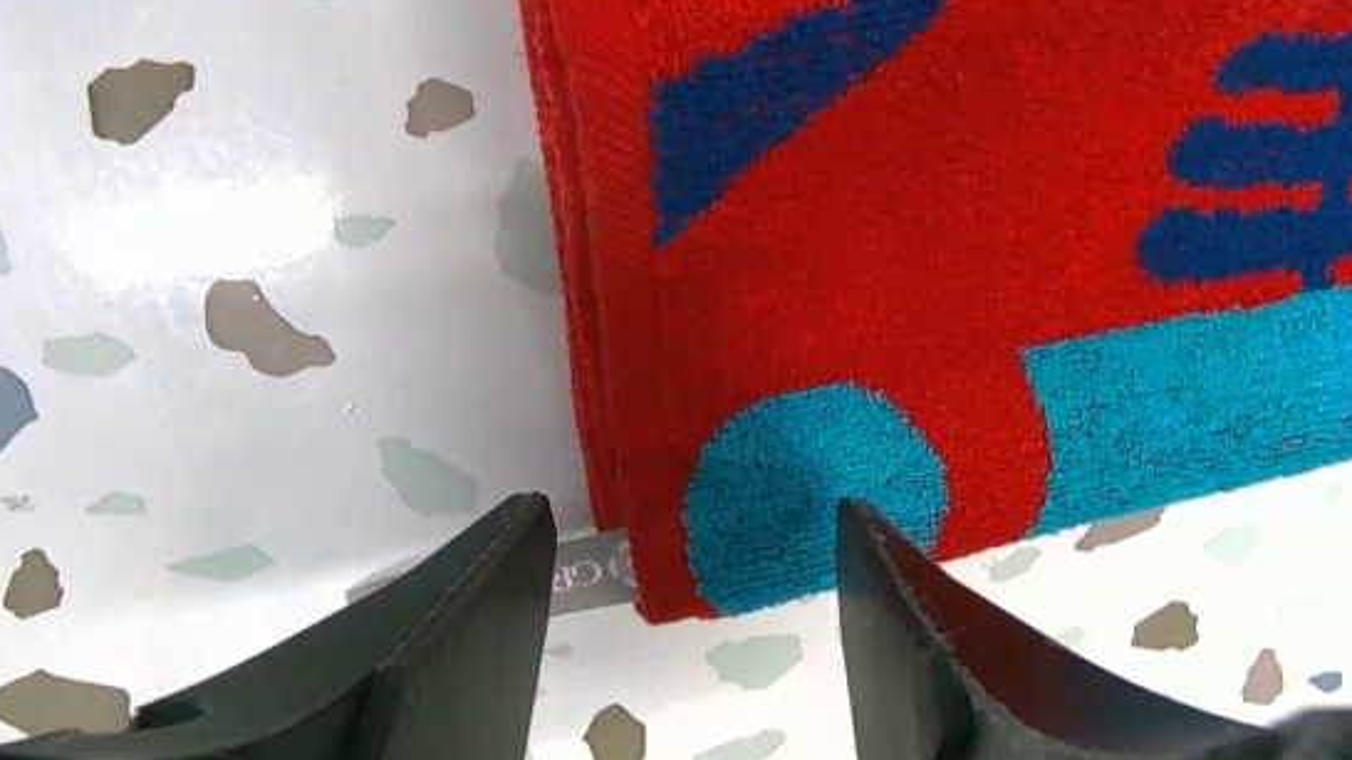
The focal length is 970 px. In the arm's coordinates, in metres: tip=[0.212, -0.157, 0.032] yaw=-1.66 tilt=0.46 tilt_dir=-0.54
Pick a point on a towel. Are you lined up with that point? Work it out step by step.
Towel: at (1033, 137)
Going straight down, the gripper lands at: (683, 495)
Offset right in the image ≈ 0.052 m
Offset up in the image ≈ 0.055 m
Image right, in the arm's axes = (cos(yaw), sin(yaw)) = (cos(-1.66), sin(-1.66)) = (-0.089, -0.996)
Image up, in the arm's axes = (-sin(yaw), cos(yaw)) = (0.996, -0.089)
Move = offset right × image right + offset up × image up = 0.052 × (-0.089, -0.996) + 0.055 × (0.996, -0.089) = (0.050, -0.057) m
Target = tip + move = (0.212, -0.157) + (0.050, -0.057) = (0.262, -0.214) m
Distance to move = √(0.050² + (-0.057)²) = 0.076 m
Lined up (within 0.02 m)? 0.076 ≥ 0.02, so no
